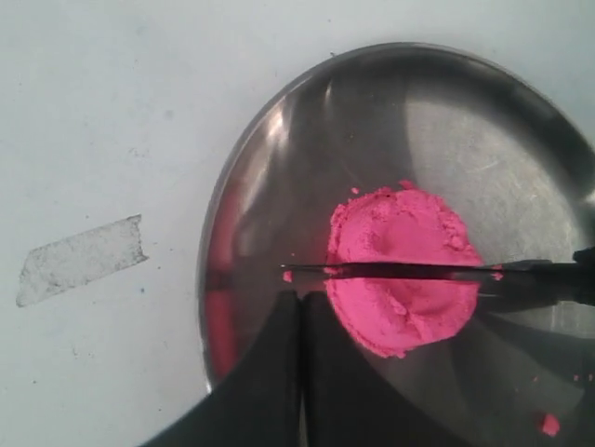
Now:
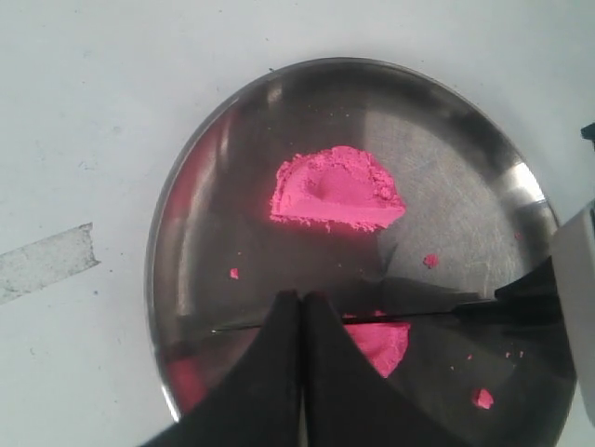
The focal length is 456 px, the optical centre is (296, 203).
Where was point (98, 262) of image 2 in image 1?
[146, 257]
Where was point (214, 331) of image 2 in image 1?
hidden
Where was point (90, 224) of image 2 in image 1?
[139, 216]
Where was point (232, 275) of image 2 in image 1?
[286, 278]
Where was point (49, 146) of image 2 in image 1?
[98, 130]
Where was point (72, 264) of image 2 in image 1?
[118, 259]
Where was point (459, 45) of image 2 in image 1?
[533, 34]
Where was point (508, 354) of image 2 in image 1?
[576, 377]
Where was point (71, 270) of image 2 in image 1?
[117, 265]
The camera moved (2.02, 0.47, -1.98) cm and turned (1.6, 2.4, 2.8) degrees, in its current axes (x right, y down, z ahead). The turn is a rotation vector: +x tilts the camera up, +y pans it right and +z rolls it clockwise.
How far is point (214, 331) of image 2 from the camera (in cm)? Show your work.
Same point in image 1: hidden, so can't triangulate
Depth by eye ≈ 22.1 cm
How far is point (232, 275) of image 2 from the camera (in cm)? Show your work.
Same point in image 1: (286, 278)
Lens distortion: small
Without the rotation = (286, 278) rotated by (-1.6, -2.4, -2.8) degrees = (271, 292)
Parallax in x = 271 - 232 = 39 px
Pixels from centre = 271 - 296 = -25 px
Depth = (focal length × move right - pixels from centre × move ahead) / parallax = (456 × 2.02 - (-25) × (-1.98)) / 39 = (921.12 - 49.5) / 39 = 871.62 / 39 = 22.3 cm
